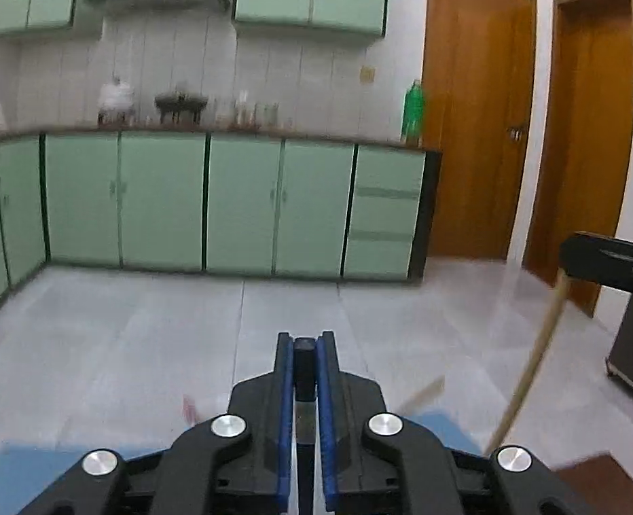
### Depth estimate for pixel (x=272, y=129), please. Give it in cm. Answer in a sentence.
The range from the camera to pixel (x=272, y=129) is 201.3 centimeters.

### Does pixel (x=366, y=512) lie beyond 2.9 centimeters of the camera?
Yes

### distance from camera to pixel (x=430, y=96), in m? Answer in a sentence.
Pixel (x=430, y=96) has a depth from the camera of 2.442 meters.

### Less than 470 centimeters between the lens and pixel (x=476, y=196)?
Yes

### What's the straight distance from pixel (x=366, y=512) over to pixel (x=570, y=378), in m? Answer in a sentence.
The 3D distance between pixel (x=366, y=512) and pixel (x=570, y=378) comes to 1.834 meters.

